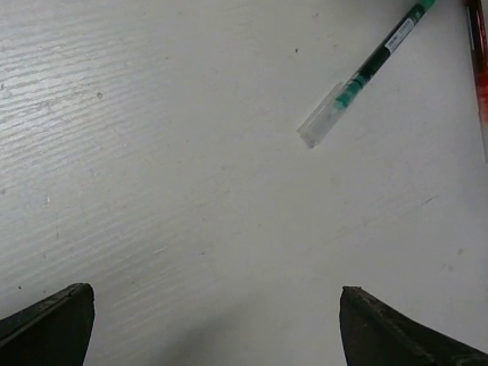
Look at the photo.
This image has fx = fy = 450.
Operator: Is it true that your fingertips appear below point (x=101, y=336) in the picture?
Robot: No.
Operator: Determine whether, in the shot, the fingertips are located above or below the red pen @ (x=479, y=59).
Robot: Below.
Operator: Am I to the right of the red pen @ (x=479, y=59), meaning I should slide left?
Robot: No.
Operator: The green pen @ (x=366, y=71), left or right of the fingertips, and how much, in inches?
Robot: 3.5 in right.
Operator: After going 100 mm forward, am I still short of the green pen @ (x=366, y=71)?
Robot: Yes.
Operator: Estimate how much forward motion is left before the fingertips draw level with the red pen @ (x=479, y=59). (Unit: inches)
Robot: ~9.1 in.
